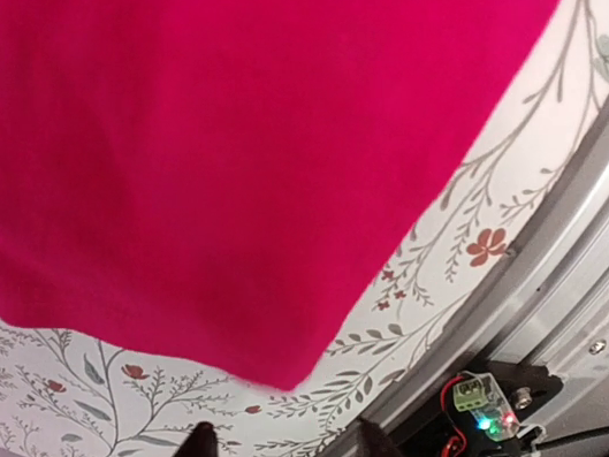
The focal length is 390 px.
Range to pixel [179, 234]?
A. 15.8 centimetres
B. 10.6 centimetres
B
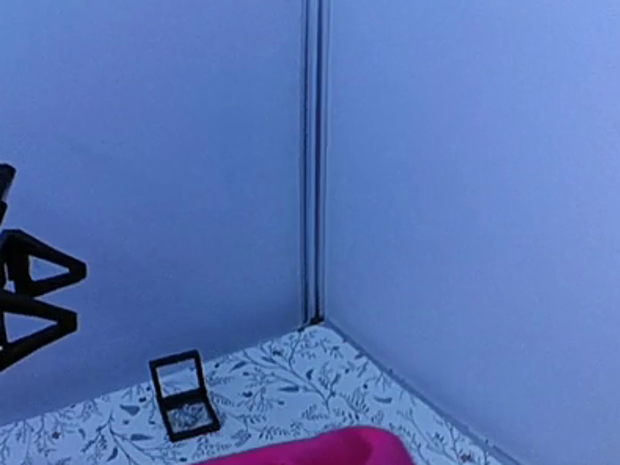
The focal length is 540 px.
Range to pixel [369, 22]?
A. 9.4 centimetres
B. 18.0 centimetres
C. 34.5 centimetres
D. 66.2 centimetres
D
